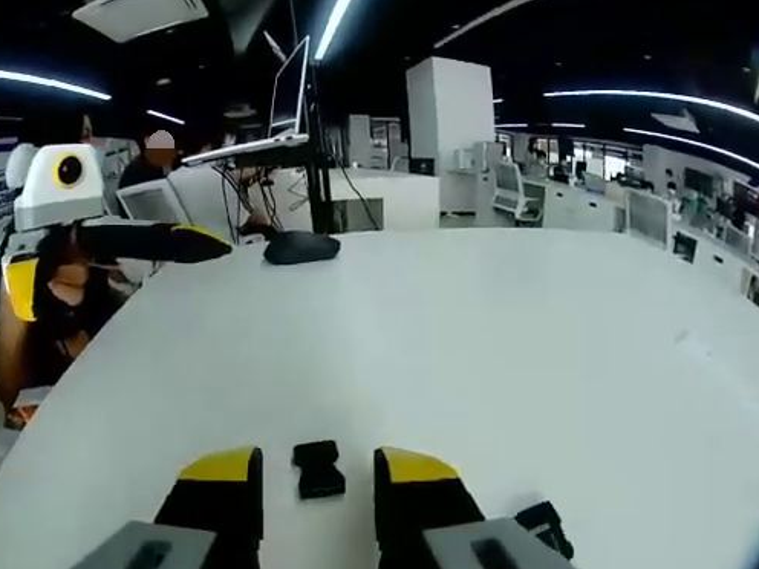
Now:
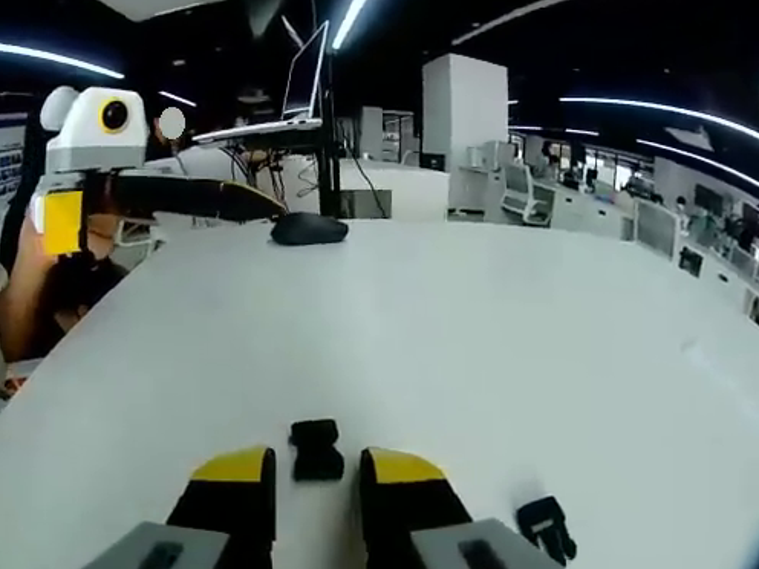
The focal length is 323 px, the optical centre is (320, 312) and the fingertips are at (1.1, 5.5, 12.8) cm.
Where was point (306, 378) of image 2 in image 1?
[303, 395]
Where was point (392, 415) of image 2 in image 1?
[390, 427]
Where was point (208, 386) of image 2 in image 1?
[210, 408]
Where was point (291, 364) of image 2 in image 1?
[289, 383]
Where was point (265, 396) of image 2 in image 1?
[265, 416]
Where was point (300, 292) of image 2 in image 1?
[294, 311]
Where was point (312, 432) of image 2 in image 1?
[314, 453]
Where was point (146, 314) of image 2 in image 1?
[146, 340]
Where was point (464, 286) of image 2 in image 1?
[458, 295]
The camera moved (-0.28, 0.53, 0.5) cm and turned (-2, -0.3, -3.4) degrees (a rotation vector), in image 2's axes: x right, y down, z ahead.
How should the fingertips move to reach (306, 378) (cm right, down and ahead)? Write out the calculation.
Same point in image 1: (303, 395)
Lens distortion: small
With the camera's turn undone = (303, 395) rotated by (2, 0.3, 3.4) degrees = (300, 382)
Disparity in x = 300 - 306 = -6 px, too small to triangulate
Estimated depth ≈ 18.0 cm
Right of the camera = (x - centre x) * depth / focal length = (306 - 320) * 18.0 / 323 = -0.8 cm
Down from the camera = (y - centre y) * depth / focal length = (378 - 312) * 18.0 / 323 = 3.7 cm
Offset = (right, down, depth) - fingertips = (-0.8, 3.7, 18.0) - (1.1, 5.5, 12.8) = (-1.9, -1.8, 5.2) cm
Between the fingers? no
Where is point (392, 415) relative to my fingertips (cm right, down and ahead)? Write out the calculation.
Same point in image 1: (390, 427)
Lens distortion: small
With the camera's turn undone = (390, 427) rotated by (2, 0.3, 3.4) degrees = (384, 419)
Disparity in x = 384 - 392 = -8 px, too small to triangulate
Estimated depth ≈ 15.2 cm
Right of the camera ≈ 3.6 cm
Down from the camera ≈ 5.1 cm
Offset = (right, down, depth) - fingertips = (3.6, 5.1, 15.2) - (1.1, 5.5, 12.8) = (2.5, -0.4, 2.4) cm
Between the fingers? no
